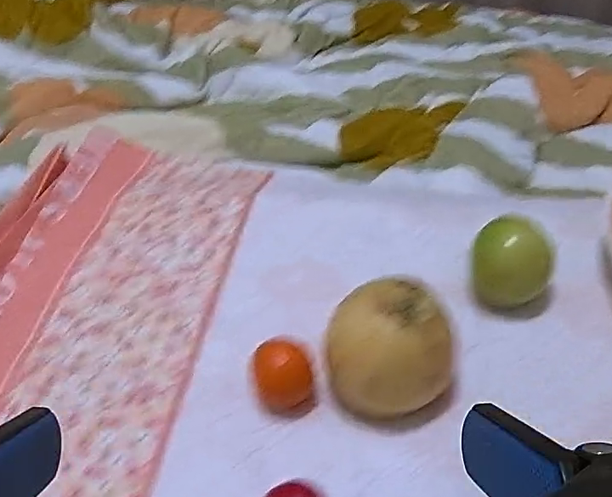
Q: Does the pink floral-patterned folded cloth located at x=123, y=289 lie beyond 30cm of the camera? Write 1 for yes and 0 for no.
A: 1
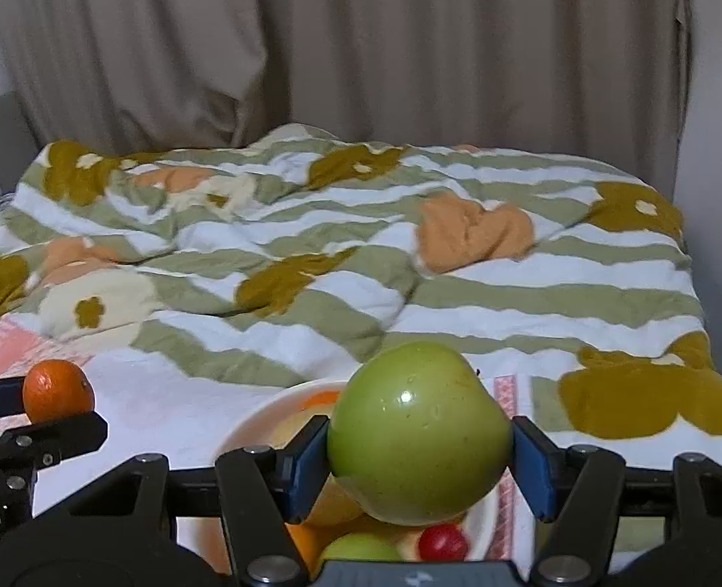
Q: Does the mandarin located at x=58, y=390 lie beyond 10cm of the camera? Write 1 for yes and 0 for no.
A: 1
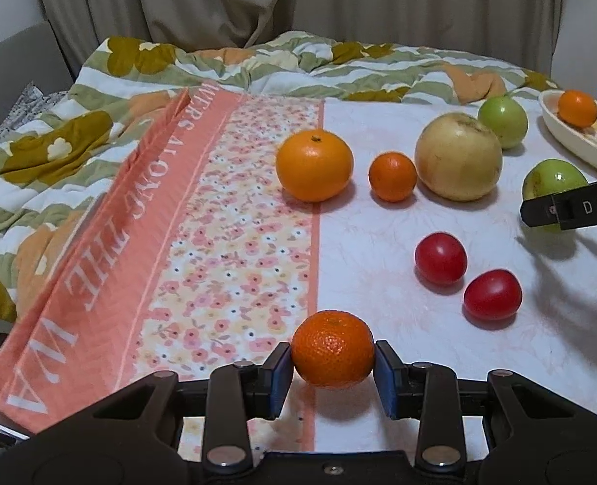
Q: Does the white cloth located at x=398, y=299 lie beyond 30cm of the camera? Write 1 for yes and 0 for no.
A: 0
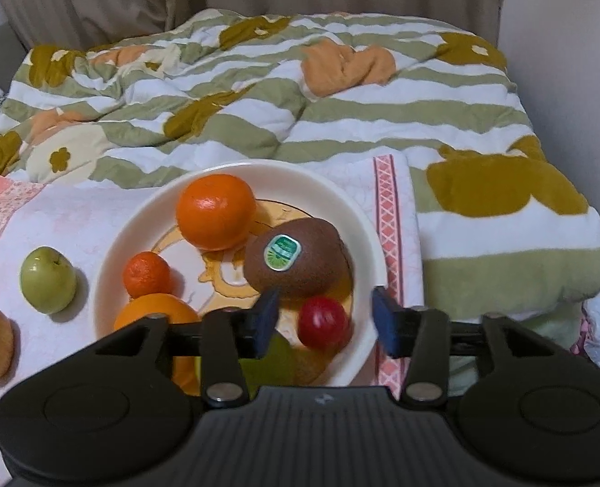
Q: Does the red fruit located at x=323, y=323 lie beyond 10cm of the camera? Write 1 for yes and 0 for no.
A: 1
